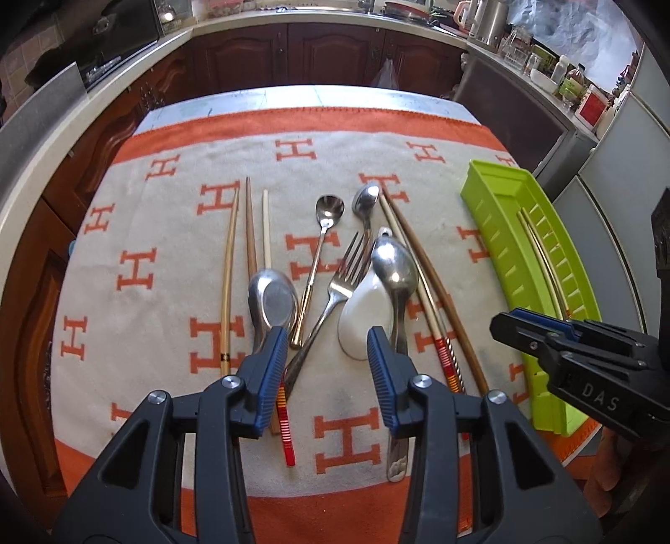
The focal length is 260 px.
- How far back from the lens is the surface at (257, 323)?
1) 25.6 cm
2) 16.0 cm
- 2
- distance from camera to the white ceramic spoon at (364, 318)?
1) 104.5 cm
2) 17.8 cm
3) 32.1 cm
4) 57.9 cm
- 2
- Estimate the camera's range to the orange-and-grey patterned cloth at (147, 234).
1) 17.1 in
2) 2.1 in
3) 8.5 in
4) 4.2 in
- 3
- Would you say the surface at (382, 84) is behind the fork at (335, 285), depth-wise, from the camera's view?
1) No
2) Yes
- 2
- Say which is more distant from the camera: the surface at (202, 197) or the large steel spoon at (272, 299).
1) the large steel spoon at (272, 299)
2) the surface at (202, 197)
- 2
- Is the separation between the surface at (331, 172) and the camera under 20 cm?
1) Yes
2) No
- 2
